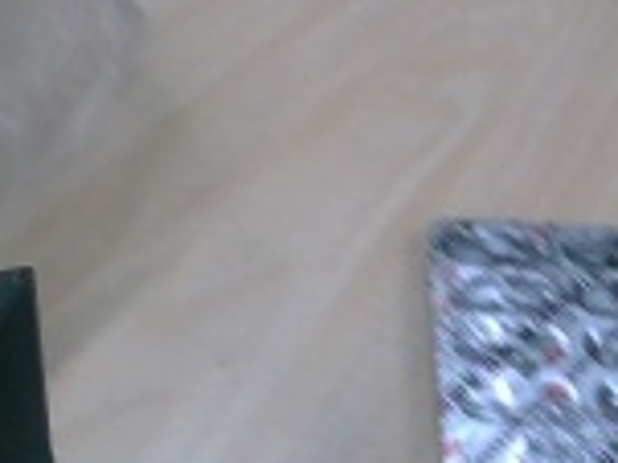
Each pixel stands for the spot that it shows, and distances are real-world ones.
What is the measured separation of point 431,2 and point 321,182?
0.09 metres

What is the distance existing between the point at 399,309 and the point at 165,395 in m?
0.06

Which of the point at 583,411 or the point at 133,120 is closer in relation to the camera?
the point at 583,411

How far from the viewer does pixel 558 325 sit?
7.50 inches

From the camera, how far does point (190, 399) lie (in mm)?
182

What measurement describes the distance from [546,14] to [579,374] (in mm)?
137

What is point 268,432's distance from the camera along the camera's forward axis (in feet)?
0.59

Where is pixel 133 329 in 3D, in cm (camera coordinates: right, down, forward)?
(-3.8, 2.2, 19.2)

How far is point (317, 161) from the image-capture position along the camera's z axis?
9.04 inches

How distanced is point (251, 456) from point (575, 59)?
159 mm

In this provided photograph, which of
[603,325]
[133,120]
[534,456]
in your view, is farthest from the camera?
[133,120]

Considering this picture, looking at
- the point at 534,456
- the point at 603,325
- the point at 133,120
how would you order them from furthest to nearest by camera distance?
the point at 133,120, the point at 603,325, the point at 534,456

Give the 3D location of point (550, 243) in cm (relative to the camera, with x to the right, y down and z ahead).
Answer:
(5.6, 0.3, 20.6)

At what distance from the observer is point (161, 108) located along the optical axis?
23.9 centimetres

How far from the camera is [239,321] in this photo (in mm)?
196

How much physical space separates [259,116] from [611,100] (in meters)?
0.10

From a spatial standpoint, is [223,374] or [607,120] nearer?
[223,374]

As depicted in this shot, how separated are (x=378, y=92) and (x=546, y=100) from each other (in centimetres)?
4.8

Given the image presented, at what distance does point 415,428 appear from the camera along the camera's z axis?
0.18m

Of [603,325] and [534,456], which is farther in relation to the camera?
[603,325]

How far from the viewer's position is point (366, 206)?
8.68 inches

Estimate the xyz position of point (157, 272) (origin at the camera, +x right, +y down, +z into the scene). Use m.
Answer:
(-0.035, 0.010, 0.203)

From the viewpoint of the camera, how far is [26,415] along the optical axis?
0.09m
